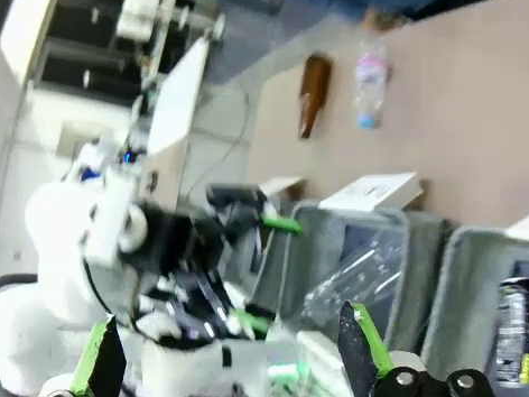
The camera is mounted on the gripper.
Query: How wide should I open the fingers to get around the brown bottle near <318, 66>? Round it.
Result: 0.06 m
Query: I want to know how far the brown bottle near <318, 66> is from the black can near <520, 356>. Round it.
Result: 0.69 m
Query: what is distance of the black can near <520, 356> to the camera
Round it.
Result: 0.31 m
